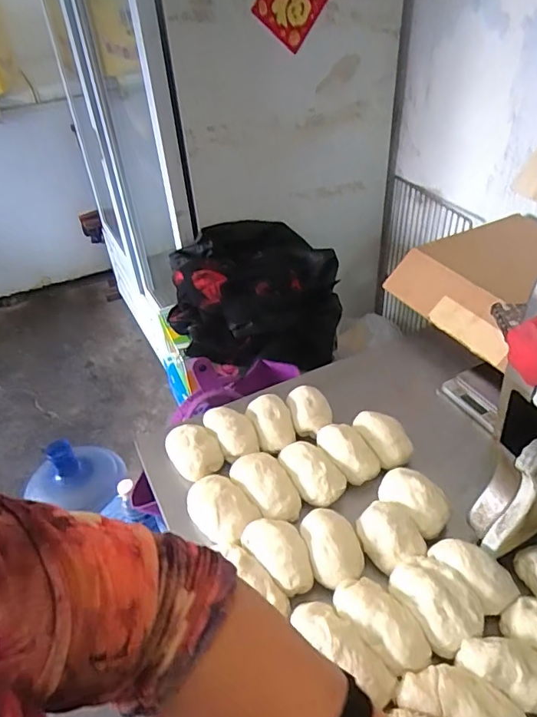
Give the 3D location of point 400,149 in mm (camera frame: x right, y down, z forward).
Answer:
(327, -519, 1267)

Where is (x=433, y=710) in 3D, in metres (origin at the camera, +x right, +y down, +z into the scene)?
(0.133, 0.284, 0.411)

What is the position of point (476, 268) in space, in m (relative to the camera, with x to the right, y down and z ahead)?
(0.367, -0.160, 0.904)

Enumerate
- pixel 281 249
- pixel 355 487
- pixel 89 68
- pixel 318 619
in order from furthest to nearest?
1. pixel 89 68
2. pixel 281 249
3. pixel 355 487
4. pixel 318 619

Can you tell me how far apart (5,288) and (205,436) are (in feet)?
6.788

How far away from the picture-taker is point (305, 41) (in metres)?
1.049

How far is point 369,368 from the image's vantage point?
0.777 meters

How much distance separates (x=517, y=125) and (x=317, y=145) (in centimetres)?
41.0

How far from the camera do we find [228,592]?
1.027ft

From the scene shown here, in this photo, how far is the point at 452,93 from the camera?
1.126 metres

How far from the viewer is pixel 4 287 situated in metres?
2.326

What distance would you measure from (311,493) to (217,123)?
762 millimetres

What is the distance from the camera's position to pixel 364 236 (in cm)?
138.4

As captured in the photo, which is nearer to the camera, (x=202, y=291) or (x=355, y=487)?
(x=355, y=487)

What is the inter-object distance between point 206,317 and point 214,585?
30.49 inches

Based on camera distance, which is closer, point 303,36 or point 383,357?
point 383,357

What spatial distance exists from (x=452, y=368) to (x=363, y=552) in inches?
13.32

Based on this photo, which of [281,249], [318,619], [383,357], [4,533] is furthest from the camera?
[281,249]

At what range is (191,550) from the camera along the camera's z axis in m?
0.329

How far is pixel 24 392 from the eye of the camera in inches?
76.99

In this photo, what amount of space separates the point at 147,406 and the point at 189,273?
86.9 centimetres

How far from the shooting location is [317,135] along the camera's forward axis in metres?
1.157

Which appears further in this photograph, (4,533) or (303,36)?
(303,36)
